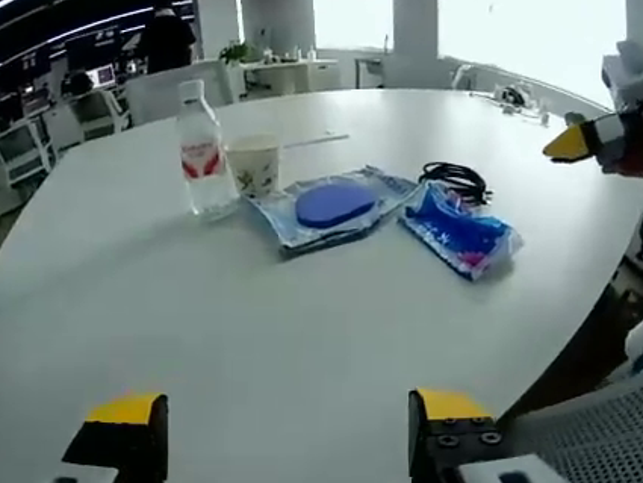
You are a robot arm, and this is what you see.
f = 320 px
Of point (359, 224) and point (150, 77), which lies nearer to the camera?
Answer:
point (359, 224)
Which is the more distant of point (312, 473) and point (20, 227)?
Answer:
point (20, 227)
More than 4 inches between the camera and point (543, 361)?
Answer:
yes
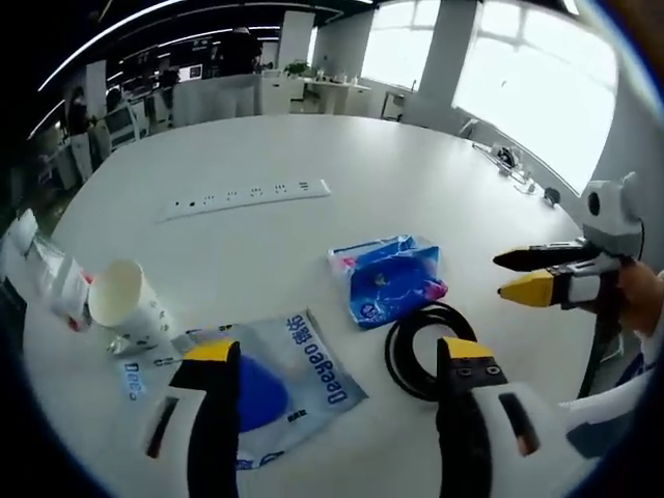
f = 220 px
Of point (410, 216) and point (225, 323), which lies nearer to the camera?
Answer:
point (225, 323)
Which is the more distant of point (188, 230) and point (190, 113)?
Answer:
point (190, 113)
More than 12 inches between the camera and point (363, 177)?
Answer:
yes
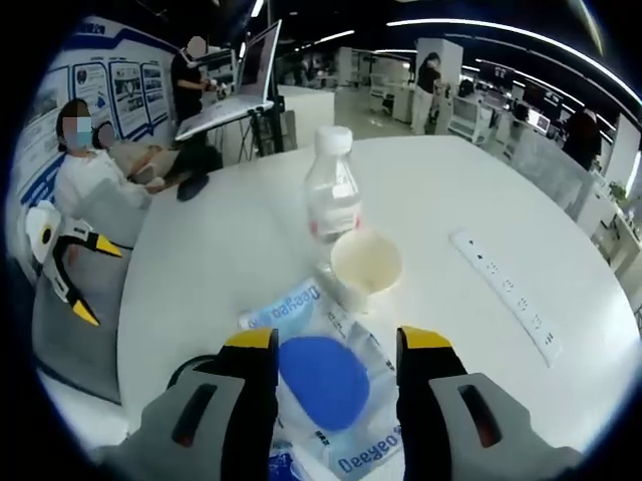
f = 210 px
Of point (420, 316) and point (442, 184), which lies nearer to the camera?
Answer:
point (420, 316)
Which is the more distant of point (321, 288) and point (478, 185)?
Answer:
point (478, 185)
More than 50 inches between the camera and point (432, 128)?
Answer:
yes
